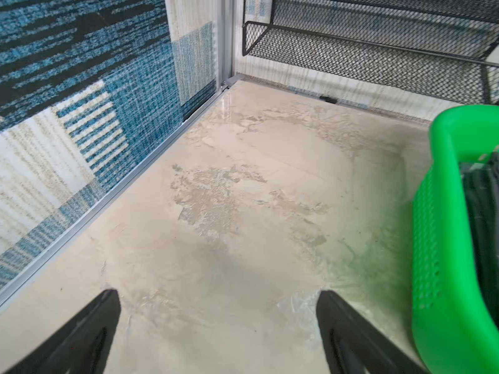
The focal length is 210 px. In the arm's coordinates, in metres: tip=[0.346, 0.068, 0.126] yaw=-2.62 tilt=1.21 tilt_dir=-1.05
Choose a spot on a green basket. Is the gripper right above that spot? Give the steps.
Green basket: pixel (451, 355)
Where the gripper would land: (222, 340)
Gap right in the image: about 0.140 m
Gap up in the image: about -0.016 m
Image right, in the arm's axes = (cos(yaw), sin(yaw)) = (cos(-2.62), sin(-2.62)) = (-0.867, -0.498)
Image up, in the arm's axes = (-sin(yaw), cos(yaw)) = (0.498, -0.867)
Move = gap right * image right + gap up * image up = 0.140 * (-0.867, -0.498) + (-0.016) * (0.498, -0.867) = (-0.129, -0.056) m
Target = tip + move = (0.346, 0.068) + (-0.129, -0.056) = (0.217, 0.012) m
Length of the move = sqrt((-0.129)^2 + (-0.056)^2) = 0.141 m
Lined up (within 0.02 m)? 0.141 >= 0.02, so no
